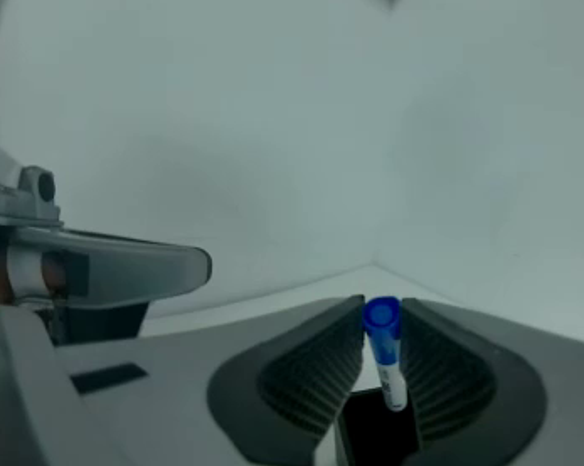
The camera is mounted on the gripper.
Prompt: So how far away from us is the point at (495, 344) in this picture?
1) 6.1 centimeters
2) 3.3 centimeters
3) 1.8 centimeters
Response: 1

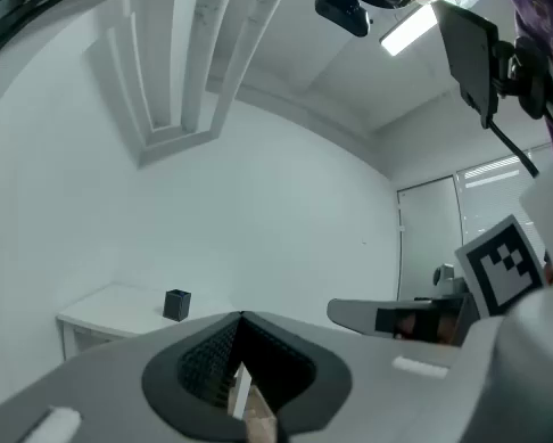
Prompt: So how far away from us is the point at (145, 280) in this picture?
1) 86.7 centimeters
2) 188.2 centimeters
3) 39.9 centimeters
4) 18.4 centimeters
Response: 1

